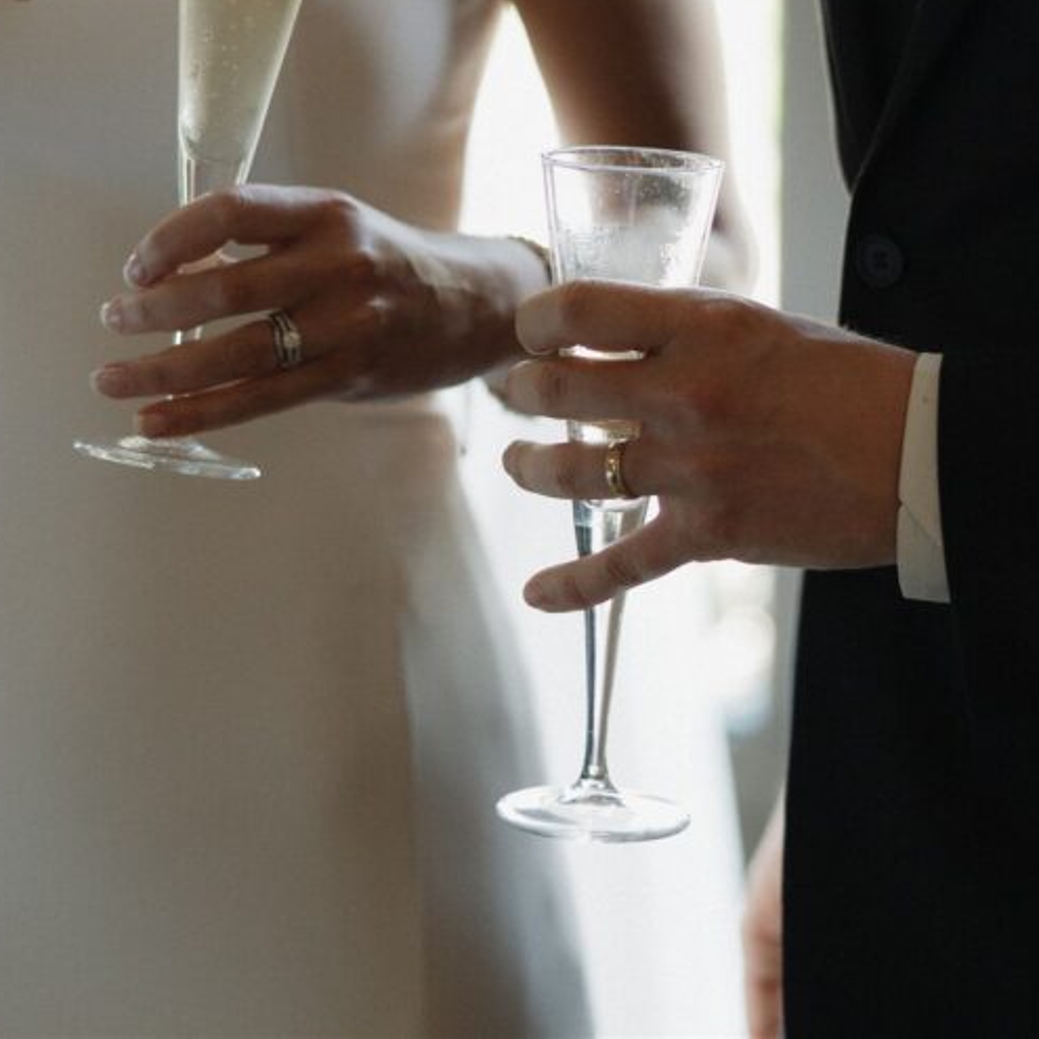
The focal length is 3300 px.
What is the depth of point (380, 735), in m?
1.41
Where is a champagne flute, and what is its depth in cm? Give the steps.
Position in the image: (651, 250)
Endpoints: (588, 838), (632, 147)
Size in pixels = √((632 - 588)² + (838 - 147)²) = 692 px
Physical size ≈ 22.8 cm
Depth = focal length × physical size / size in pixels = 3300 × 22.8 / 692 = 108.7 cm
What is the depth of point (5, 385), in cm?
143.1
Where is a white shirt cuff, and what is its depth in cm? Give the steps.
Position in the image: (920, 492)
Endpoints: (920, 599), (926, 351)
Size in pixels = √((926 - 920)² + (599 - 351)²) = 248 px
Physical size ≈ 7.9 cm
Depth = focal length × physical size / size in pixels = 3300 × 7.9 / 248 = 105.1 cm
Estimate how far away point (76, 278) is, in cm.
142.8
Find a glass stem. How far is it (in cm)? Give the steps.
Position in the image: (601, 645)
Endpoints: (597, 783), (603, 506)
Size in pixels = √((603 - 597)² + (783 - 506)²) = 277 px
Physical size ≈ 9.4 cm
Depth = focal length × physical size / size in pixels = 3300 × 9.4 / 277 = 112.0 cm
